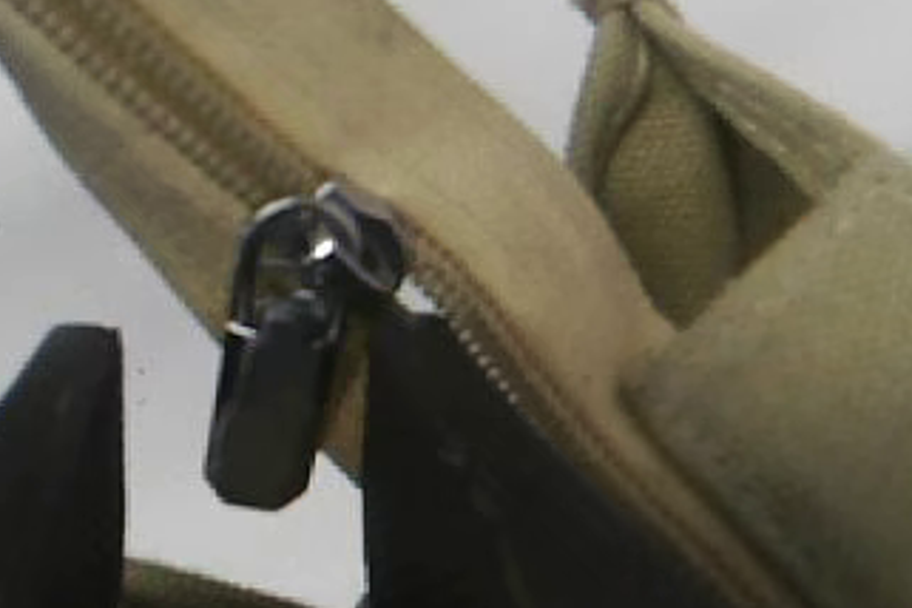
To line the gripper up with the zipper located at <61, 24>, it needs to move 1.4 cm left.
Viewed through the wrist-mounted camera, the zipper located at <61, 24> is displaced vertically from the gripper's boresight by 3.8 cm up.
